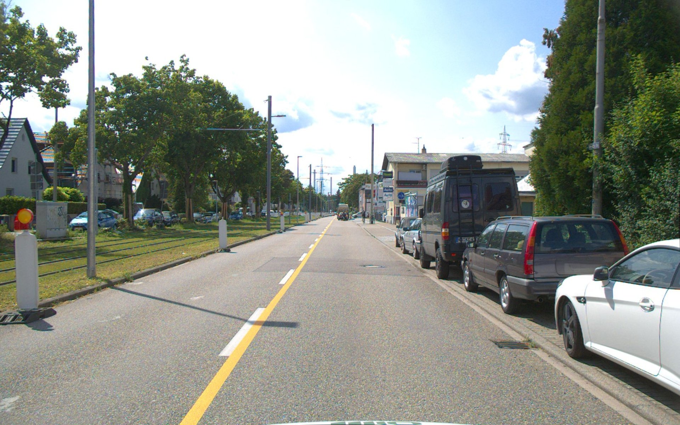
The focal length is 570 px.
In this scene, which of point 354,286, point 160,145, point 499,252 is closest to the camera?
point 499,252

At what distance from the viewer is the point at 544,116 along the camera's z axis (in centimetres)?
2274

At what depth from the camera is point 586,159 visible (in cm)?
1930

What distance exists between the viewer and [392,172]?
2723 inches

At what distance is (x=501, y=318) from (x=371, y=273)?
6.04 m

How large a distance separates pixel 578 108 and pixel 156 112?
27520 mm

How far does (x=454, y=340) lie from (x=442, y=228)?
6.56 meters

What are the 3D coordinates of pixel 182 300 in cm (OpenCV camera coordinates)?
(-272, 145, 954)

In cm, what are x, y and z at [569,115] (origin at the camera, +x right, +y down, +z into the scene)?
(868, -345, 2216)

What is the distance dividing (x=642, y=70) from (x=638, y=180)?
16.6ft

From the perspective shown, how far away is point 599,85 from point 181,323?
17.5 metres

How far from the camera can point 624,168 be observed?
17.7 metres

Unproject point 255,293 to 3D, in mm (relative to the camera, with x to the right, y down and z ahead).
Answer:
(-1590, 1427, 10145)

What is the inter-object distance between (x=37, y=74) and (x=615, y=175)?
2227 centimetres

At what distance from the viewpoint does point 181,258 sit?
17.3 m

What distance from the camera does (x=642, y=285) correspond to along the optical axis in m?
4.88

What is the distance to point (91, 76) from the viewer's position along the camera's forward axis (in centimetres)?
1268

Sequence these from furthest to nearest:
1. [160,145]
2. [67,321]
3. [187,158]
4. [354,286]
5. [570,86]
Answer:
[187,158], [160,145], [570,86], [354,286], [67,321]

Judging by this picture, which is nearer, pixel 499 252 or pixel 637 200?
pixel 499 252

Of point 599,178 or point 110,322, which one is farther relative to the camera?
point 599,178

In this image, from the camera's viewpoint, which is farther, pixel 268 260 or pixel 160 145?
pixel 160 145

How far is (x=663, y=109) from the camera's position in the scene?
1667 cm

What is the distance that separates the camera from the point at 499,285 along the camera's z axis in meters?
9.46
